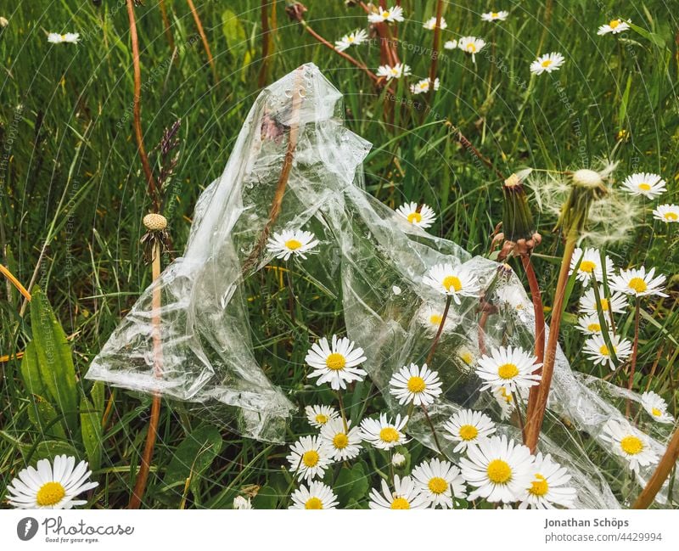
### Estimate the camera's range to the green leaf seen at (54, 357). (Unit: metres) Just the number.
0.309

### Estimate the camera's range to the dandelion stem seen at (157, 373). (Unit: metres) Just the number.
0.311

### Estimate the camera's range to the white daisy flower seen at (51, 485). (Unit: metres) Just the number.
0.279

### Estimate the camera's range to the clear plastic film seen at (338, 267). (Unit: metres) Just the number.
0.363

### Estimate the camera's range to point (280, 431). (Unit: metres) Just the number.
0.320

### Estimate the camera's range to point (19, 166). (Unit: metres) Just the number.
0.403

